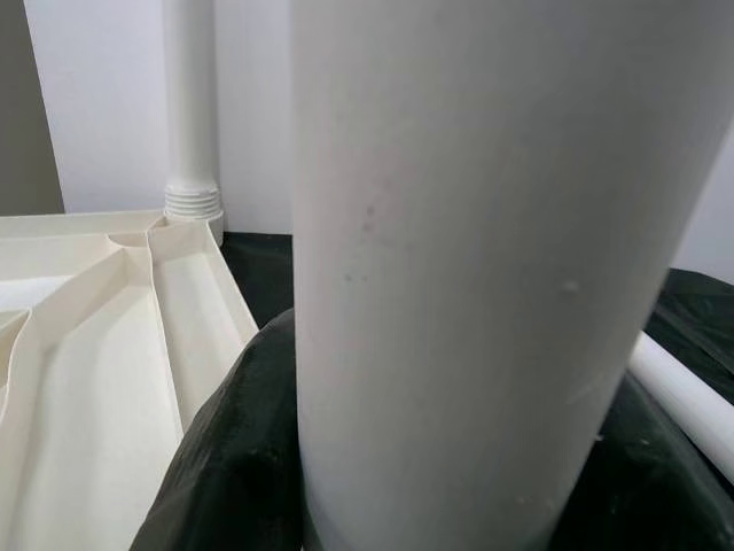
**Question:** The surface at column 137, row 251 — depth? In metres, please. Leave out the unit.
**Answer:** 0.408

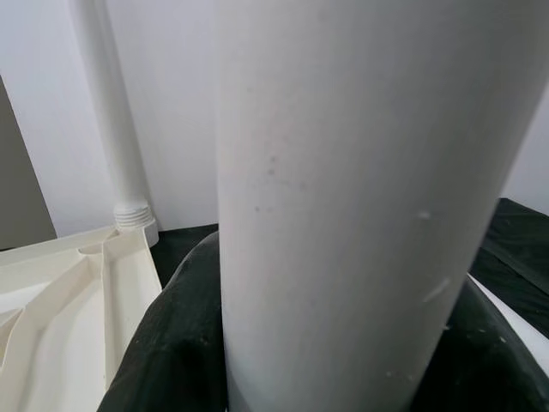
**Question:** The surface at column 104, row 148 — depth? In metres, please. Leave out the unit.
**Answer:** 0.517

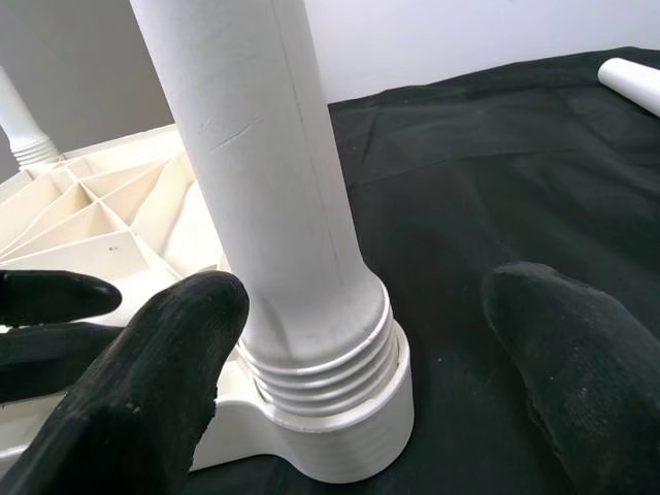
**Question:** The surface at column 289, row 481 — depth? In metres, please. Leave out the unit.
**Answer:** 0.149

